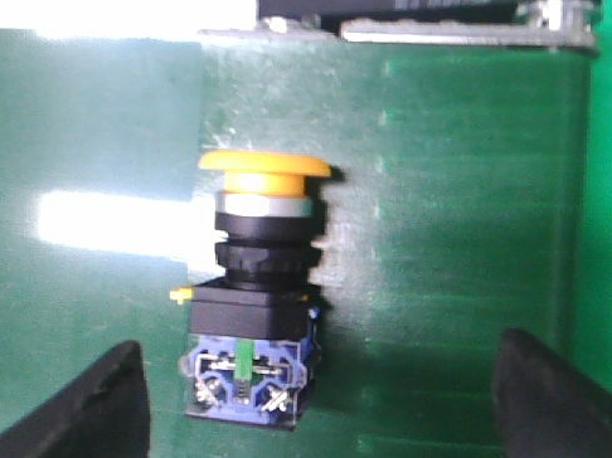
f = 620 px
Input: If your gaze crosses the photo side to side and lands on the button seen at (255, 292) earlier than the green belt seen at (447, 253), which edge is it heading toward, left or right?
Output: right
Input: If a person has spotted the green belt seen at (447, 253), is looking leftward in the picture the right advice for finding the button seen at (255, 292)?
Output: yes
